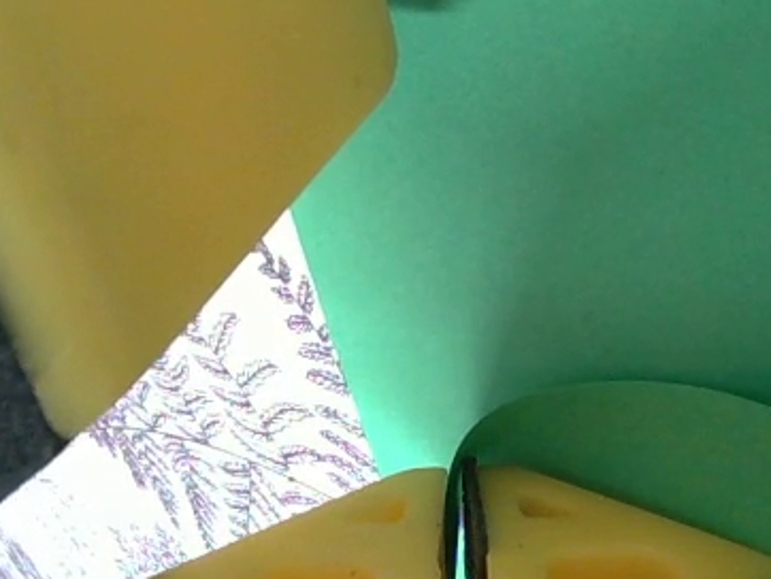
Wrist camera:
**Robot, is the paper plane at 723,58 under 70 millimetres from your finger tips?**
Yep

